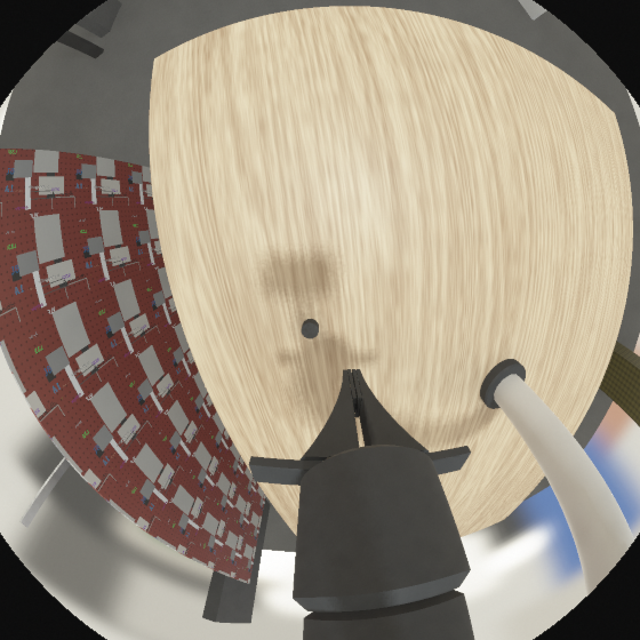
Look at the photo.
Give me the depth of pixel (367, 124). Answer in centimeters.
19.4 centimeters.
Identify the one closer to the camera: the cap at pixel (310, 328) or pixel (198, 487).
The cap at pixel (310, 328).
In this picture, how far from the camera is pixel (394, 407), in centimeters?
32.5 centimeters.
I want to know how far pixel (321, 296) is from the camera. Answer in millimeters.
267 millimeters.
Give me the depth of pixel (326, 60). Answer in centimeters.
15.9 centimeters.
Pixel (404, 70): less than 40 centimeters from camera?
Yes.
